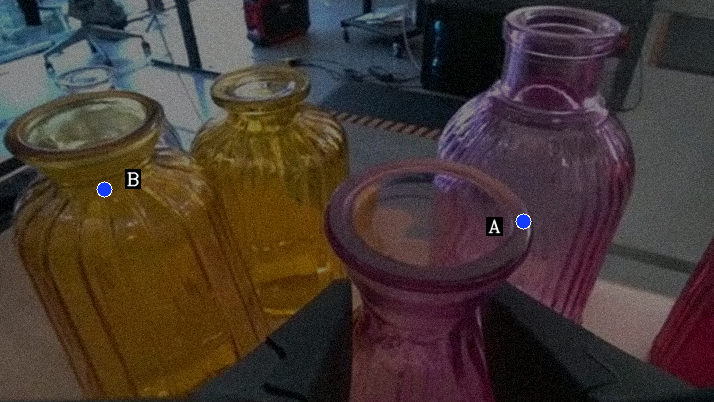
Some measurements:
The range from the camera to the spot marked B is 12.3 centimetres.
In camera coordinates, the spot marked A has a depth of 9.4 centimetres.
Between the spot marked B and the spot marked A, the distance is 10.2 centimetres.
